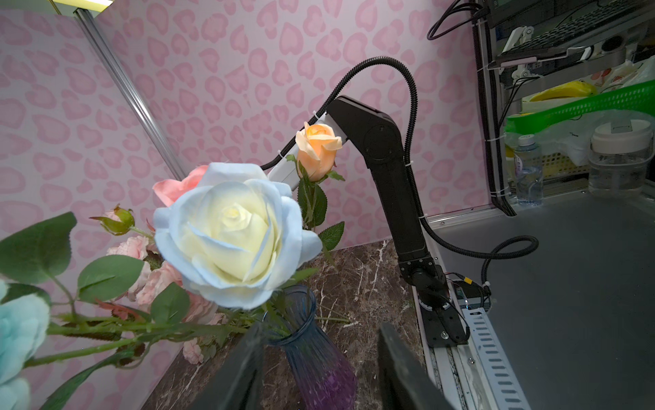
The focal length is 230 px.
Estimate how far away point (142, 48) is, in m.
0.720
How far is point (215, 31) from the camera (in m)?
0.663
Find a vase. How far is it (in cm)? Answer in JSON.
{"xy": [321, 369], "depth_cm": 37.2}
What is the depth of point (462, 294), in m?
0.501
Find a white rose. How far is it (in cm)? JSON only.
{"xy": [230, 235], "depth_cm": 11.5}
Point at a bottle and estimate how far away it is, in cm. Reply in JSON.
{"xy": [528, 167], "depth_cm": 60.3}
